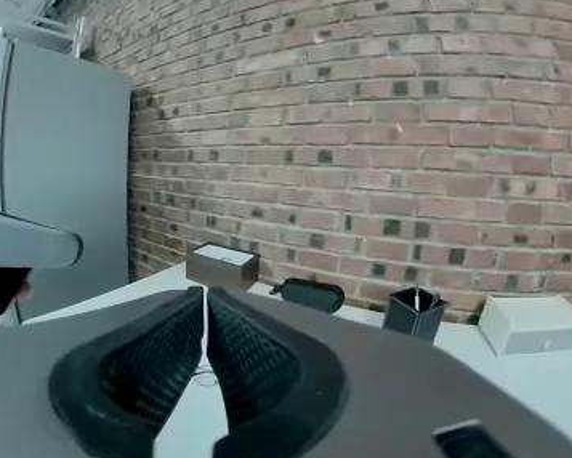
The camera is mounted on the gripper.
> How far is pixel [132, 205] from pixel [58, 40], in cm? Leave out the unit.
112.6
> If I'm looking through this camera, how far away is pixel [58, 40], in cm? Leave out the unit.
67.1
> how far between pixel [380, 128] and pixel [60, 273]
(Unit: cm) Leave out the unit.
110.5
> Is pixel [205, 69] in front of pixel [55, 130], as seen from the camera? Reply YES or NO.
NO
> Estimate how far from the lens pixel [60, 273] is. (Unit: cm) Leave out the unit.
61.6
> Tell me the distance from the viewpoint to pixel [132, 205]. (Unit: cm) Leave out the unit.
93.3
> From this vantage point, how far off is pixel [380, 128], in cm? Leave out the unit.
60.6
